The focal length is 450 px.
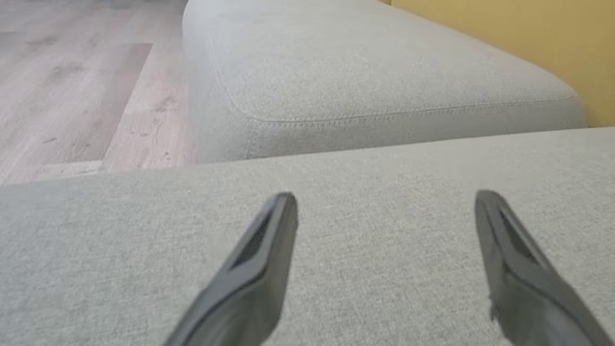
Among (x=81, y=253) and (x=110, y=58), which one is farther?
(x=110, y=58)

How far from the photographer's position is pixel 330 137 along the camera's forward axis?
20.30 inches

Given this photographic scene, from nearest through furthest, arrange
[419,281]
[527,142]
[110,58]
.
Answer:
1. [419,281]
2. [527,142]
3. [110,58]

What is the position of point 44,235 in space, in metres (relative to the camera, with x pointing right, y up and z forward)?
(-0.135, -0.032, 0.253)

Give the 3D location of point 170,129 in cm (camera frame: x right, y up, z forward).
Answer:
(-36.8, 12.0, 129.3)

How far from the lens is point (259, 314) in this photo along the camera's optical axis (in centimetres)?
7.9

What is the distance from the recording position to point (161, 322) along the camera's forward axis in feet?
0.619

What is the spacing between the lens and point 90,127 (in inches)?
51.59

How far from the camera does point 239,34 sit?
2.613 ft

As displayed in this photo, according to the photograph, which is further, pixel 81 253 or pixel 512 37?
pixel 512 37

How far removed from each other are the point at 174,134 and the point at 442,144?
3.300 ft

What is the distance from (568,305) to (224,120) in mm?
529

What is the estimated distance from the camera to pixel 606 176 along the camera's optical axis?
11.45 inches

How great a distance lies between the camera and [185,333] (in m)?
0.071

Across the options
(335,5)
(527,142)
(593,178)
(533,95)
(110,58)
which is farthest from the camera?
(110,58)

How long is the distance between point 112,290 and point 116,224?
0.059 m

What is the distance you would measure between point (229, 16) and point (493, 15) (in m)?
0.554

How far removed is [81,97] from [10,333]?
4.883ft

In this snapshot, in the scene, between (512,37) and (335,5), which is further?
(335,5)

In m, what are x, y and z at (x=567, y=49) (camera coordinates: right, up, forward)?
(0.445, 0.213, 0.702)

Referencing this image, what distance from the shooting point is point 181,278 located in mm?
211

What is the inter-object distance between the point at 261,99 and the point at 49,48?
1.850 meters

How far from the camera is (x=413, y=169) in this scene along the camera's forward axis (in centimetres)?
31.1
